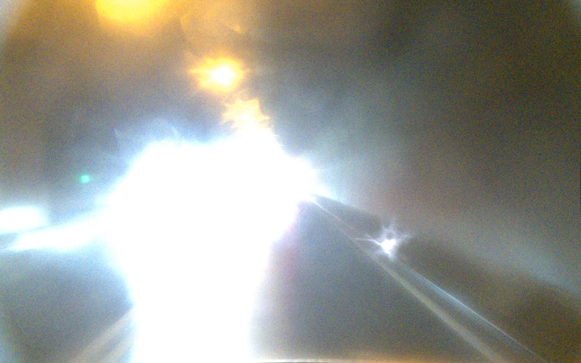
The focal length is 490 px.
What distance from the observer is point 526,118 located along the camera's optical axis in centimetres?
729

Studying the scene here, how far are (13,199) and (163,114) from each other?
23.4 meters

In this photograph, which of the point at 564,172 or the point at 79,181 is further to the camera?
the point at 79,181

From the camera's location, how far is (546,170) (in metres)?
6.73

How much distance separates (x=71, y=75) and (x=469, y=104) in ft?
37.6

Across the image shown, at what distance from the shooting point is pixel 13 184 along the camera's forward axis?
1230 cm

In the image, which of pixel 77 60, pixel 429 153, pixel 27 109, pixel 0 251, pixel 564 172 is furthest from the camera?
pixel 77 60

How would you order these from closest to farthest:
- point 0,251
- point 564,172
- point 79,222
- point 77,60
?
point 564,172, point 0,251, point 77,60, point 79,222

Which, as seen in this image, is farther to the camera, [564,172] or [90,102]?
[90,102]

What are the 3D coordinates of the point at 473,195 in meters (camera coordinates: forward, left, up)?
(9.29, -3.39, -0.31)

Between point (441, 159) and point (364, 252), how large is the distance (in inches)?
109

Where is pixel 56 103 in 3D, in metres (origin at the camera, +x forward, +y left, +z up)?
(14.34, 7.02, 2.12)

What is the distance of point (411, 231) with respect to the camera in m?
12.5

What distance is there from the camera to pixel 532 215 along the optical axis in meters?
7.06

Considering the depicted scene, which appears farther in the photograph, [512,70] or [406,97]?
[406,97]

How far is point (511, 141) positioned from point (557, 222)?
1711 millimetres

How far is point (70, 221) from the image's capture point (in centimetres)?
1509

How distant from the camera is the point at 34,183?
13.5 metres

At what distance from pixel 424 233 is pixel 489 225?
10.6 feet

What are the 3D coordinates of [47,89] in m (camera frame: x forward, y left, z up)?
(13.65, 6.91, 2.38)

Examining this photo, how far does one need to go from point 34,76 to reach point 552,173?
1252 cm

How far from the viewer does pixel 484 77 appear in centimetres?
857

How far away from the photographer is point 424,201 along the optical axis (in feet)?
39.4
